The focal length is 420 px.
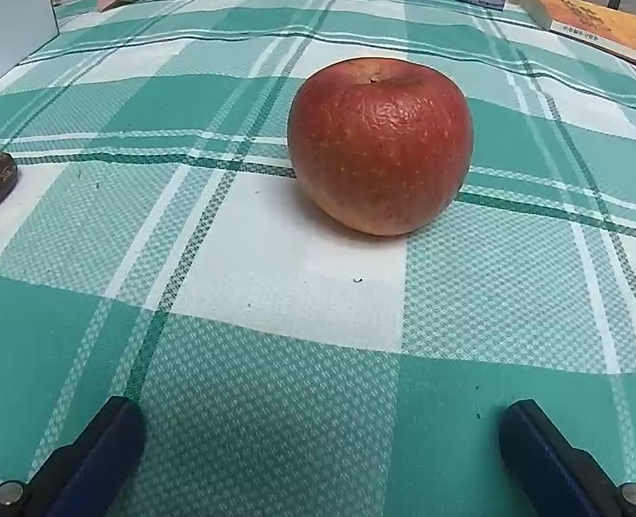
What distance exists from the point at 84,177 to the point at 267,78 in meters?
0.127

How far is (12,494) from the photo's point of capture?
5.7 centimetres

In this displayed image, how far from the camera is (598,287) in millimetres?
139

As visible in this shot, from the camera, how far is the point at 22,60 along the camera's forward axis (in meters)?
0.340

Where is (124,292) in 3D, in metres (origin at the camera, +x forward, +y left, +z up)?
(0.134, 0.067, -0.011)

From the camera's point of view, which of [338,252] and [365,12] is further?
[365,12]

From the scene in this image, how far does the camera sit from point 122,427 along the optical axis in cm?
9.1

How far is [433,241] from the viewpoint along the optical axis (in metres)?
0.153

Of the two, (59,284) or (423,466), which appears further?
(59,284)

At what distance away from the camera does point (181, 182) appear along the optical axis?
174mm

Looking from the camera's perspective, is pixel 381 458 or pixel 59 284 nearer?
pixel 381 458

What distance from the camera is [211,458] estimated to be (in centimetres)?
9.9

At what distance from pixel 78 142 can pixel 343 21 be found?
0.251 metres

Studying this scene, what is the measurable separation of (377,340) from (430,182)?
0.051 metres

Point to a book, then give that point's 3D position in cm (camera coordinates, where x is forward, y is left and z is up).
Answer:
(605, 25), at (38.4, -36.6, 30.7)

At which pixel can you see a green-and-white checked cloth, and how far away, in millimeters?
[261, 427], 106 millimeters

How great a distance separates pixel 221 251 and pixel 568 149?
19.6cm

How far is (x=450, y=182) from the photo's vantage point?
13.1cm

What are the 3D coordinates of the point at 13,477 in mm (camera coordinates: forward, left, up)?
(88, 91, -63)
